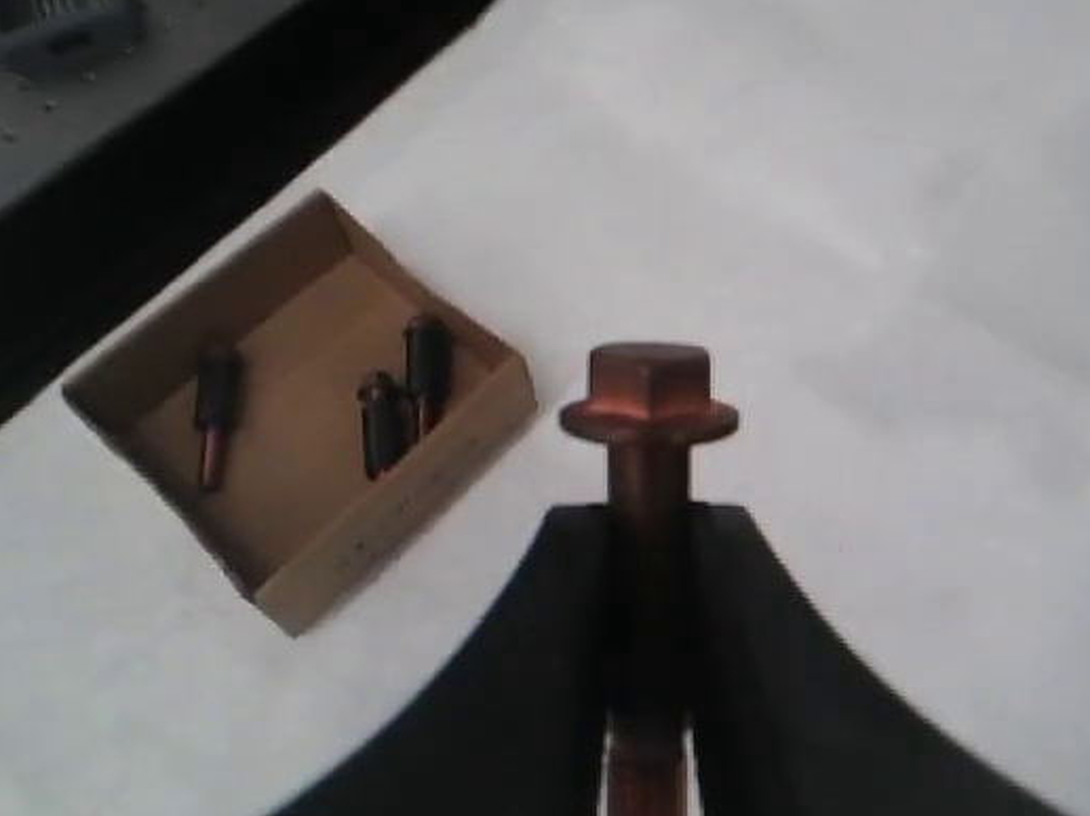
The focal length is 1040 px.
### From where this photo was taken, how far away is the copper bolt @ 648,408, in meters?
The camera is 0.109 meters from the copper bolt @ 648,408.

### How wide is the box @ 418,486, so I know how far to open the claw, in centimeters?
Something like 15.1 centimeters.

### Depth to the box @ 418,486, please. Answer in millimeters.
Somewhere near 456 millimeters.

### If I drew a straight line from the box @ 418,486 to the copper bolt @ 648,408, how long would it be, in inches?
Approximately 14.5 inches.

